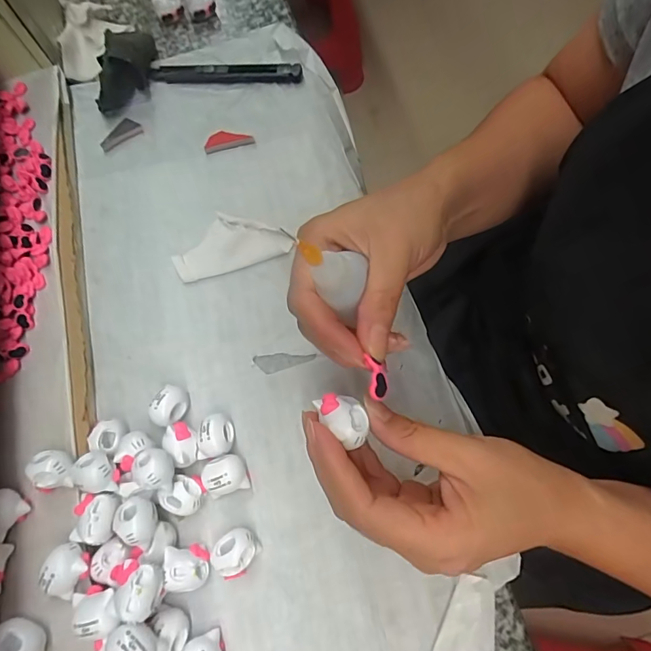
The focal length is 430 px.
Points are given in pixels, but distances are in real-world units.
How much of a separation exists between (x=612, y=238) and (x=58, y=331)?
33.0 centimetres

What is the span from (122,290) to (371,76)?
4.574ft

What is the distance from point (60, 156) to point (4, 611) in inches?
11.74

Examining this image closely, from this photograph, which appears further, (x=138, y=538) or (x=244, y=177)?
(x=244, y=177)

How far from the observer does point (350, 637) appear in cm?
23.2

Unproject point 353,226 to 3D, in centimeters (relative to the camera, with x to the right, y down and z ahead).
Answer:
(1.3, -4.7, 20.4)

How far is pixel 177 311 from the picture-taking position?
0.29m

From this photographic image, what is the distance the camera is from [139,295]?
0.30 meters

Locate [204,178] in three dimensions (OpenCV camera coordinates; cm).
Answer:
(-9.5, -11.4, 33.0)

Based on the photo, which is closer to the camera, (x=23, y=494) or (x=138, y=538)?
(x=138, y=538)

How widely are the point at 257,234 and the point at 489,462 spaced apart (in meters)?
0.21

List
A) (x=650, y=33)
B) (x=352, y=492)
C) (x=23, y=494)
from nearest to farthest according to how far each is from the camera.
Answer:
(x=352, y=492)
(x=650, y=33)
(x=23, y=494)

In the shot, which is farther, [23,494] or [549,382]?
[549,382]

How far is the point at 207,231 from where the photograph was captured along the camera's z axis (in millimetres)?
313

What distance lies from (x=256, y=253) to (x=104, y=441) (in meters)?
0.15

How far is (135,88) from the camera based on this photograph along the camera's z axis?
352 mm

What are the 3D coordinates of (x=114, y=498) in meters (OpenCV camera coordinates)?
(-0.118, 0.096, 0.239)

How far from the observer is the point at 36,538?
0.24 m

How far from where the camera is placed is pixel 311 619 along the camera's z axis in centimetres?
23.5

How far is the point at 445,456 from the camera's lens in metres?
0.19

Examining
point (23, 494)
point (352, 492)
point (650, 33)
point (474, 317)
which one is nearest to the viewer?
point (352, 492)

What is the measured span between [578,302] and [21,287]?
351 mm

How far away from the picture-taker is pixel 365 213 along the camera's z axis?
0.675ft
